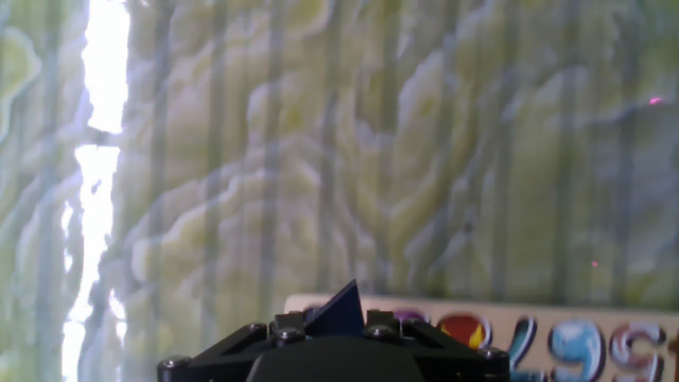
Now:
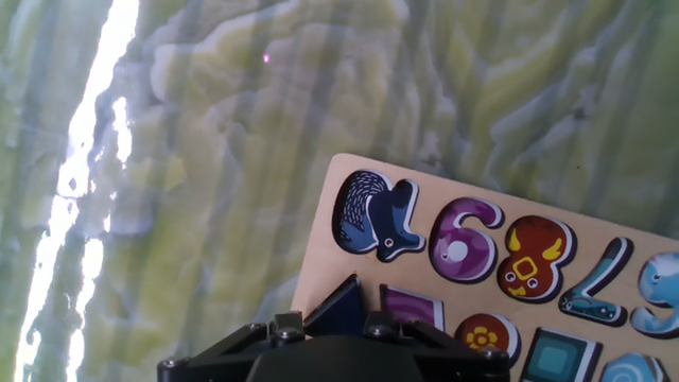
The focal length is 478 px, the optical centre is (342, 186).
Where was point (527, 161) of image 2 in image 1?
[438, 271]
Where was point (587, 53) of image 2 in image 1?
[461, 183]
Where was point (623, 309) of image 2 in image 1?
[545, 373]
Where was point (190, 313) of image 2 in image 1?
out of view
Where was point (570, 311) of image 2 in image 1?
out of view
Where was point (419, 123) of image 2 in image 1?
[349, 259]
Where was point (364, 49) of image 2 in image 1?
[294, 213]
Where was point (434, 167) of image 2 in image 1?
[368, 288]
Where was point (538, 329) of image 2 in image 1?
out of view
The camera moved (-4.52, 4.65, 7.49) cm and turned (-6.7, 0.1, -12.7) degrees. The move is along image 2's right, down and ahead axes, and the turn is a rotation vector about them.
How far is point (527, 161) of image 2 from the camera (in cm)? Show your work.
Same point in image 1: (438, 271)
Lens distortion: small
With the camera's turn undone = (438, 271) rotated by (6.7, -0.1, 12.7) degrees = (421, 233)
Disparity in x = 421 - 527 = -106 px
Pixels from centre = 421 - 342 = 79 px
Depth = (focal length * move right - pixels from centre * move ahead) / disparity = (478 * (-4.52) - 79 * 7.49) / (-106) = (-2160.56 - 591.71) / (-106) = -2752.27 / (-106) = 26.0 cm
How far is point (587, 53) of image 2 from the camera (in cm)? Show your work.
Same point in image 1: (461, 183)
Lens distortion: small
With the camera's turn undone = (461, 183) rotated by (6.7, -0.1, 12.7) degrees = (465, 154)
Disparity in x = 465 - 587 = -122 px
Pixels from centre = 465 - 342 = 123 px
Depth = (focal length * move right - pixels from centre * move ahead) / disparity = (478 * (-4.52) - 123 * 7.49) / (-122) = (-2160.56 - 921.27) / (-122) = -3081.83 / (-122) = 25.3 cm
